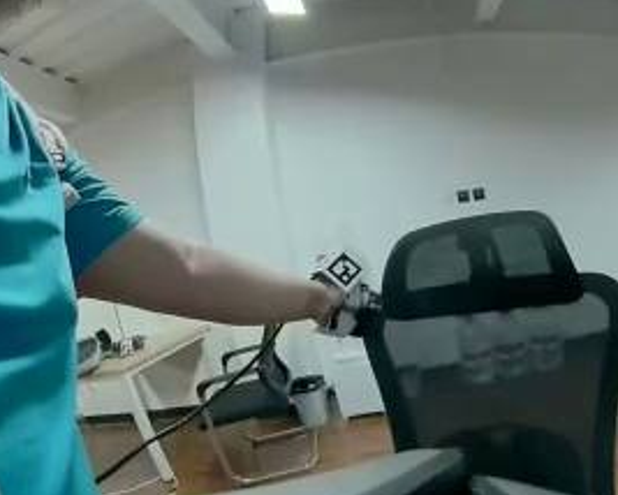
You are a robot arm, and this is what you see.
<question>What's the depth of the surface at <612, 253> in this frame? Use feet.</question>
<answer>6.9</answer>
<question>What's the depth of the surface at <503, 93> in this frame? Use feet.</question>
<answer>7.9</answer>
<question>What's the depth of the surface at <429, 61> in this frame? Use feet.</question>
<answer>8.6</answer>
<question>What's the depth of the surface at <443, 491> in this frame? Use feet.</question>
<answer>0.3</answer>
